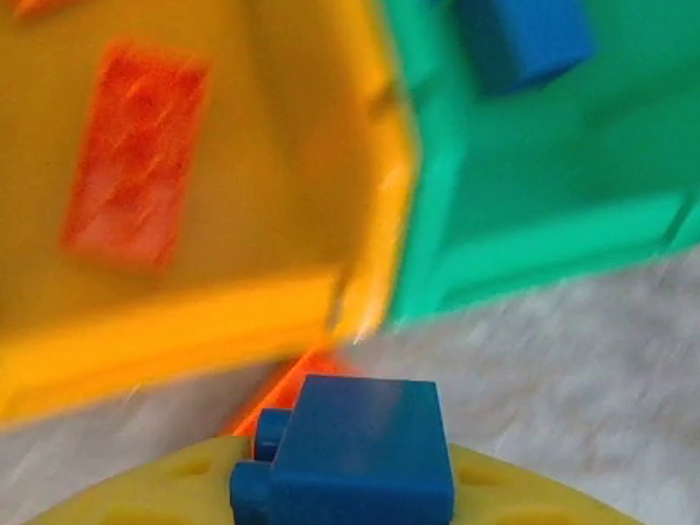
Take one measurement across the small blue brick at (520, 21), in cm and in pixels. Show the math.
True size ≈ 4.2 cm
Opposite edges: (463, 41), (580, 1)
Size in pixels = √((580 - 463)² + (41 - 1)²) = 124 px
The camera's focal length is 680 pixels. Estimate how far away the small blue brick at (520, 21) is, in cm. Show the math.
Depth = focal length × true size / size in pixels = 680 × 4.2 / 124 = 23.0 cm
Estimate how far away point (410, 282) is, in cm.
18.9
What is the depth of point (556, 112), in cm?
26.1
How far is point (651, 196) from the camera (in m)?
0.22
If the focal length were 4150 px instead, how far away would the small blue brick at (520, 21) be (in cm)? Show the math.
Depth = focal length × true size / size in pixels = 4150 × 4.2 / 124 = 140.6 cm
